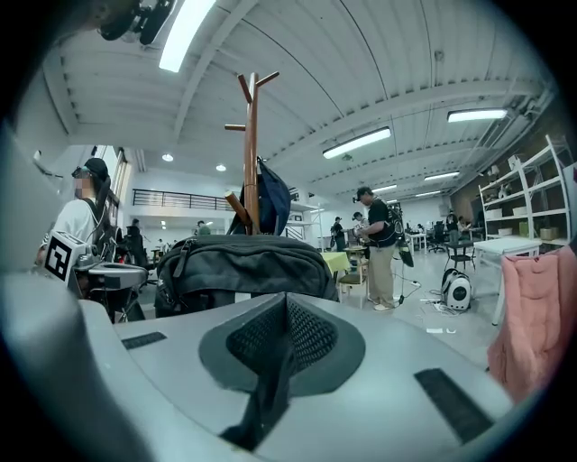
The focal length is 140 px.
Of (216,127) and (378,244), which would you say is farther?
(216,127)

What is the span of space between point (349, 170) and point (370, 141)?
1.946 metres

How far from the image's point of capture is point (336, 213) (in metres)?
5.495

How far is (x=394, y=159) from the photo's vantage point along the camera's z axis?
292.4 cm

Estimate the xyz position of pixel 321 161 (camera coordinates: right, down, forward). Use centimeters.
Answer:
(86.4, -176.0, 329.2)

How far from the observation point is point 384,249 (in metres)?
1.438

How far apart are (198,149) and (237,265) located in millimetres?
3212

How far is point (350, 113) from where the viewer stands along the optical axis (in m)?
1.700

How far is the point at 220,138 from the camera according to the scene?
211.7cm

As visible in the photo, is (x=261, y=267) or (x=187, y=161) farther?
(x=187, y=161)

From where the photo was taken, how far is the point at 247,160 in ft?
1.071

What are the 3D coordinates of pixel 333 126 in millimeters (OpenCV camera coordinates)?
(772, -1768, 1962)

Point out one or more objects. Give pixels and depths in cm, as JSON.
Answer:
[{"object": "backpack", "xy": [243, 266], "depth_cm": 18.7}, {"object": "rack", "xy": [251, 153], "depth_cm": 32.7}]

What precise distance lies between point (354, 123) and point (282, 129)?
4.005 feet

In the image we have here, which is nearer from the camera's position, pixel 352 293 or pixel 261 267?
pixel 261 267

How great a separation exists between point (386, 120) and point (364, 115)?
0.498 m

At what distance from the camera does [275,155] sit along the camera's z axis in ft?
9.537

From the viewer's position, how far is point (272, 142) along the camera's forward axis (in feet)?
7.993
